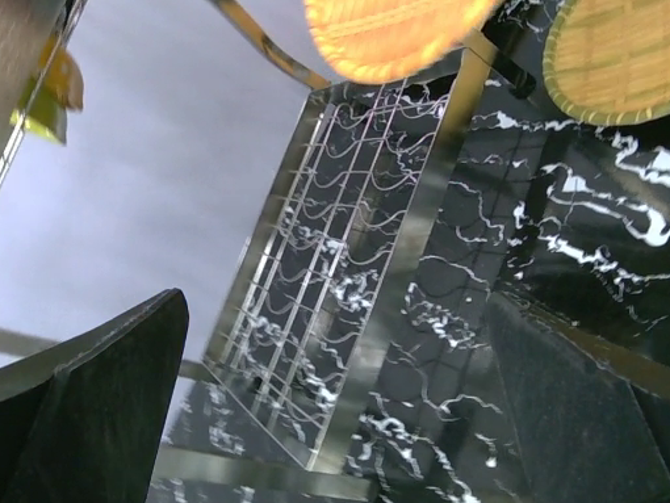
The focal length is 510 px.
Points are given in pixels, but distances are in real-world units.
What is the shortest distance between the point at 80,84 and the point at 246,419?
434 millimetres

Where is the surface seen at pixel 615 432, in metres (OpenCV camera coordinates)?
(0.046, 0.029, 0.082)

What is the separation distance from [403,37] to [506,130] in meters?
0.26

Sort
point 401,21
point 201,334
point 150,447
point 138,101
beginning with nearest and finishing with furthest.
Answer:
1. point 150,447
2. point 401,21
3. point 138,101
4. point 201,334

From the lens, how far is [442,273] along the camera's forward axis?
45.6cm

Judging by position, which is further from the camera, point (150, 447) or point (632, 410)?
point (150, 447)

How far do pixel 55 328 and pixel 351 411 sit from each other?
49.0cm

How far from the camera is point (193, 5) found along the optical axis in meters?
0.63

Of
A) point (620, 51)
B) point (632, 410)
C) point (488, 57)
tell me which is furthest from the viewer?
point (488, 57)

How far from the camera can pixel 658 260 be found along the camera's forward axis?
309 mm

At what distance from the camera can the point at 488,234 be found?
429 mm

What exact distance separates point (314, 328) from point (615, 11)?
419mm

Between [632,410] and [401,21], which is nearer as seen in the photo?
[632,410]

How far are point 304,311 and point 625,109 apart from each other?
40.4cm

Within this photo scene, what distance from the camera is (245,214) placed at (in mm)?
754

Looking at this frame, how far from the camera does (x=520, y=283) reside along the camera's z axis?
0.39m

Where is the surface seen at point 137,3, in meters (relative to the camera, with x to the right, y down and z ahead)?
(-0.236, -0.297, 0.607)

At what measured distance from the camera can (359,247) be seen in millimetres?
577

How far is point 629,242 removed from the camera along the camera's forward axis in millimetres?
328

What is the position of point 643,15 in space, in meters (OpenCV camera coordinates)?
(0.228, -0.175, 0.367)

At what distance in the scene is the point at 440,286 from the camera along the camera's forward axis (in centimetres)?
45.2

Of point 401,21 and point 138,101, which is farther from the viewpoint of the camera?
point 138,101

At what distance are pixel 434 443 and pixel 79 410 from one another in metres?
0.35
